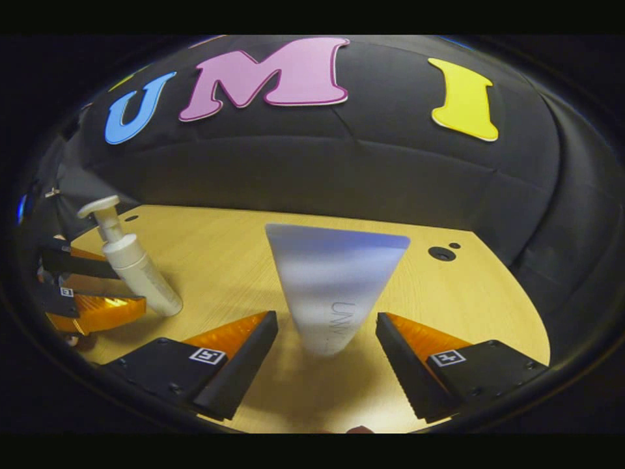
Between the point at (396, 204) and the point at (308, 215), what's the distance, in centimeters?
22.1 cm
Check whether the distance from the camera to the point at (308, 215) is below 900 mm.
yes
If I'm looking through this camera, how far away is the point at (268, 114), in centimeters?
32.6 cm
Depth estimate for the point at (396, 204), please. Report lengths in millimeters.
427 mm
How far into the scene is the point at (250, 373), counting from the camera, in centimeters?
7.5 cm
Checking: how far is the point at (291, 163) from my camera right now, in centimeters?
40.2 cm
